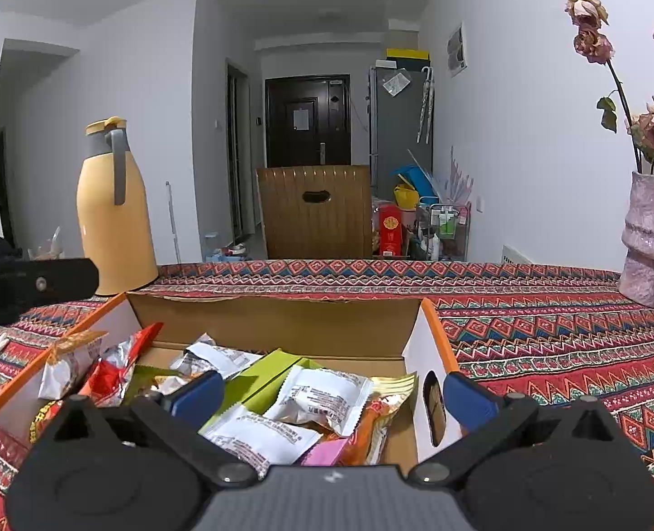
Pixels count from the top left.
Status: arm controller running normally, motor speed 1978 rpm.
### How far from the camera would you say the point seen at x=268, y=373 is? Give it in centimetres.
27 cm

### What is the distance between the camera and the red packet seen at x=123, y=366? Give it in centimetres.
22 cm

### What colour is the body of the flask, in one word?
Yellow

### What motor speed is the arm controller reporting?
1978 rpm

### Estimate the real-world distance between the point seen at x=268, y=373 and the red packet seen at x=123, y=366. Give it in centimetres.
12 cm

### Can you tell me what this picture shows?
A gripper is held over an open box of wrapped packets on a table with a patterned cloth, with a flask, a vase of flowers and a hallway with a dark door beyond.

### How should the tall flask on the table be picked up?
By its grey handle, keeping it upright.

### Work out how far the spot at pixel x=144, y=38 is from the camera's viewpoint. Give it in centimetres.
213 cm

